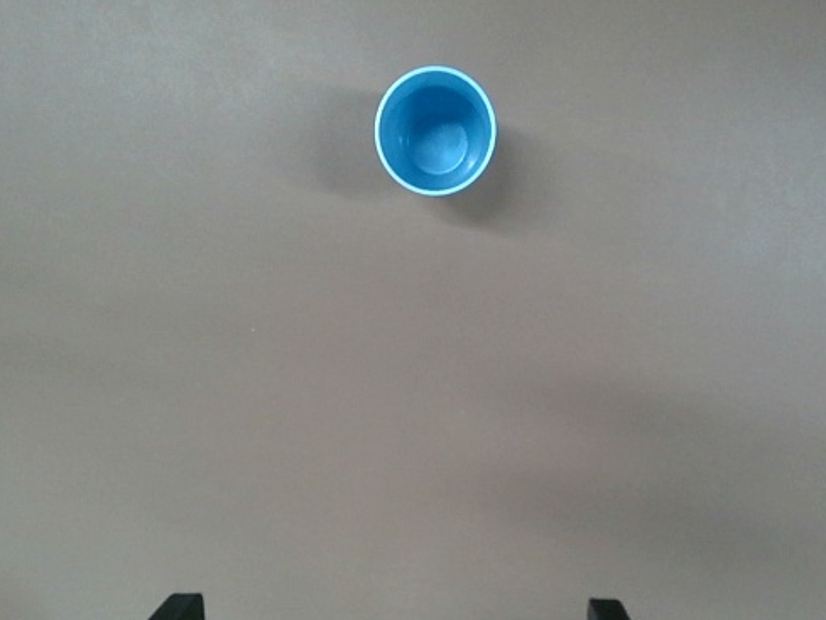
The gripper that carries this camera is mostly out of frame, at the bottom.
(1) how to center the jaws on the small light-blue plastic cup? left or right, up or down, how much
Measure in centimeters. No need to be exact. Reply in plain English.
Solution: The gripper is lined up with the small light-blue plastic cup once it moves 1 cm right and 21 cm up.
(2) What's the approach-axis offset to the small light-blue plastic cup from the fingertips, in centimeters? No need to be exact. Reply in plain English.
Solution: Moving straight along its axis, the tool tip reaches the level of the small light-blue plastic cup after 37 cm.
